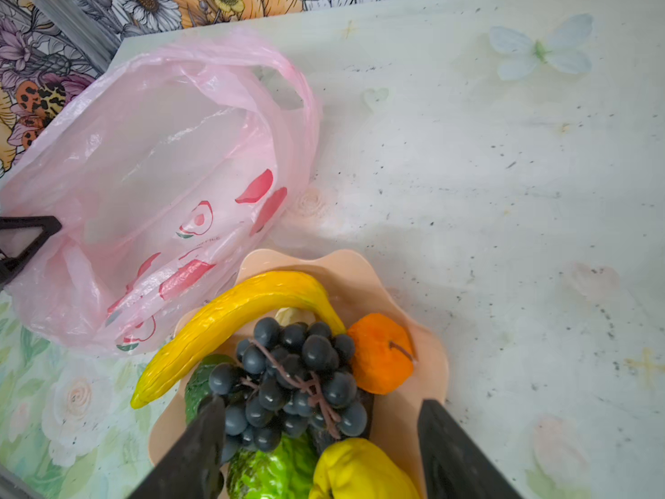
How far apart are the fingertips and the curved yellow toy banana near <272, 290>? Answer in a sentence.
The gap is 0.179 m.
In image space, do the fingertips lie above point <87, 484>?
Yes.
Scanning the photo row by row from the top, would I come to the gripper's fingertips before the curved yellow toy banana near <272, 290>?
No.
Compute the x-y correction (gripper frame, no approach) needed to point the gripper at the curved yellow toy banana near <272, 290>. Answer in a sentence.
You'd move 0.046 m to the left and 0.069 m down.
